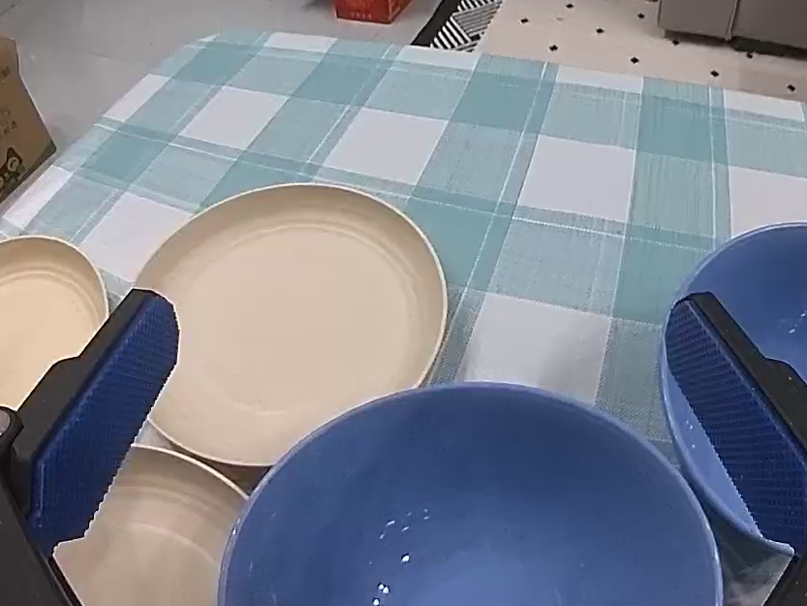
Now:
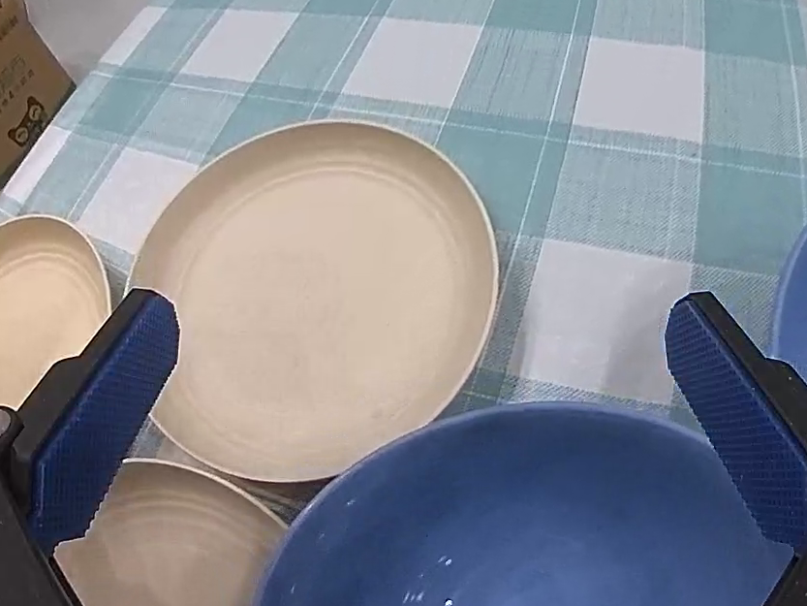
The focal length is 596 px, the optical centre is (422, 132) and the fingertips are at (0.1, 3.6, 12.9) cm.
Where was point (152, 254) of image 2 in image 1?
[148, 280]
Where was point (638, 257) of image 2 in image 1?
[566, 311]
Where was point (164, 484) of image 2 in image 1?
[145, 468]
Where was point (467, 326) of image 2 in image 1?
[417, 357]
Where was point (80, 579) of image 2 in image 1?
[76, 575]
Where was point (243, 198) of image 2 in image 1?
[233, 241]
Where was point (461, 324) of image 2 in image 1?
[412, 355]
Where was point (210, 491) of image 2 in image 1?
[187, 474]
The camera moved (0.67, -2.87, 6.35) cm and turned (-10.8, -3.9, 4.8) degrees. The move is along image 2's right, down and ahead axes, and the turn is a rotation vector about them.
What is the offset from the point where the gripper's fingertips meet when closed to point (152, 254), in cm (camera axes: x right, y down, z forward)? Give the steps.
Same point in image 1: (148, 280)
Lens distortion: too large to triangulate
Depth ≈ 30.7 cm
Right of the camera ≈ -15.2 cm
Down from the camera ≈ 6.9 cm
From the fingertips = (right, down, depth) − fingertips = (-15.2, 6.9, 30.7) − (0.1, 3.6, 12.9) = (-15.3, 3.3, 17.8) cm
Between the fingers? no
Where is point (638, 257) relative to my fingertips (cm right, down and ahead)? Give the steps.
Same point in image 1: (566, 311)
Lens distortion: small
With the camera's turn undone = (566, 311) rotated by (10.8, 3.9, -4.8) degrees = (613, 182)
Disparity in y = 182 − 257 = -75 px
Pixels from centre = 182 − 132 = 50 px
Depth = (focal length × move down − pixels from centre × move ahead) ÷ disparity = (596 × (-2.87) − 50 × 6.35) ÷ (-75) = (-1710.52 − 317.5) ÷ (-75) = -2028.02 ÷ (-75) = 27.0 cm
Right of the camera ≈ 10.5 cm
Down from the camera ≈ 6.1 cm
From the fingertips = (right, down, depth) − fingertips = (10.5, 6.1, 27.0) − (0.1, 3.6, 12.9) = (10.4, 2.5, 14.1) cm
Between the fingers? no
